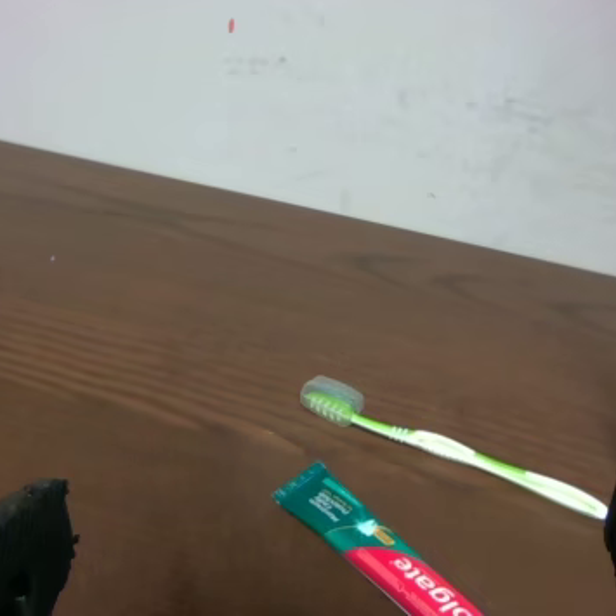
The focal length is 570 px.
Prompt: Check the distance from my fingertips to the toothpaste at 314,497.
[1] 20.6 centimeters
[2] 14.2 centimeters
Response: 1

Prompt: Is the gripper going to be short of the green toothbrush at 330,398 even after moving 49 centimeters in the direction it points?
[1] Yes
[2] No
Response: 2

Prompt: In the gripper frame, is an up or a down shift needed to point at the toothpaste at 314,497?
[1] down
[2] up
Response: 1

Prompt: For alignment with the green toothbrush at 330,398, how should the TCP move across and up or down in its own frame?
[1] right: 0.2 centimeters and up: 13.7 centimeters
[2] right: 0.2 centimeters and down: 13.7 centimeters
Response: 2

